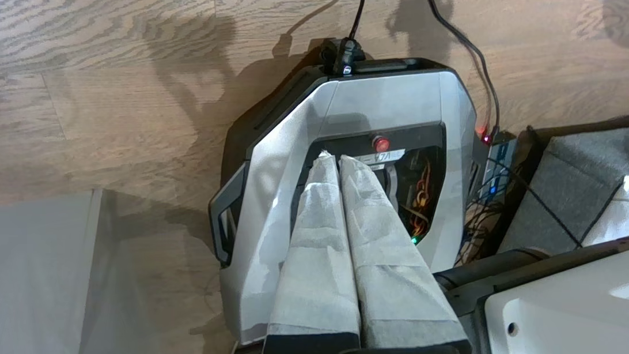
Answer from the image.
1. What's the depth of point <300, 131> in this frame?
0.590 metres
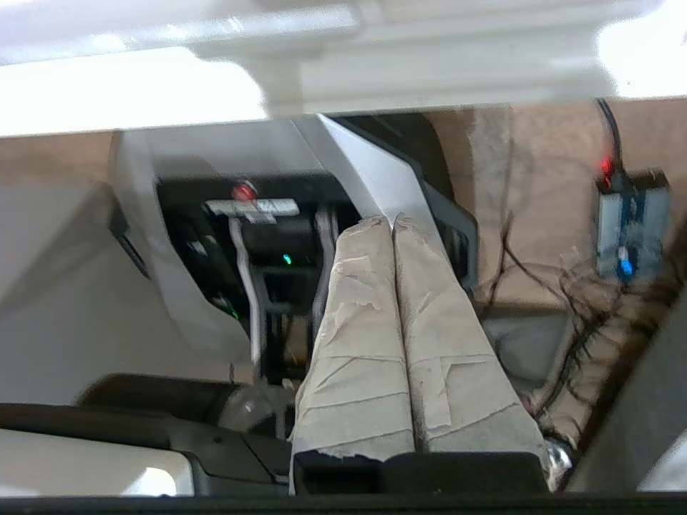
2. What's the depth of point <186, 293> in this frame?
0.812 metres
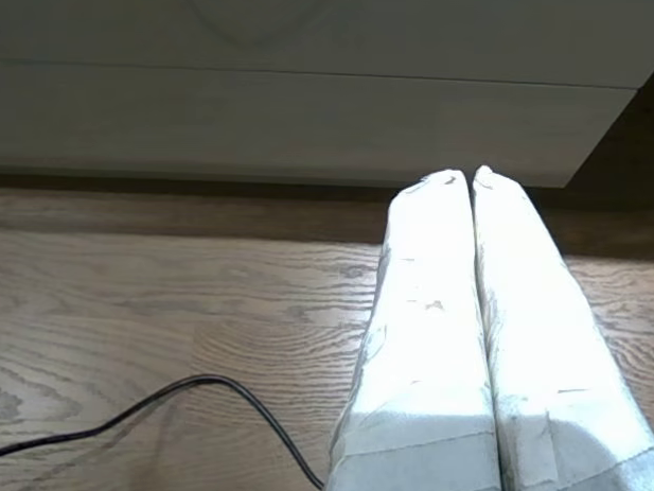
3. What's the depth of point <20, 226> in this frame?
0.945 metres
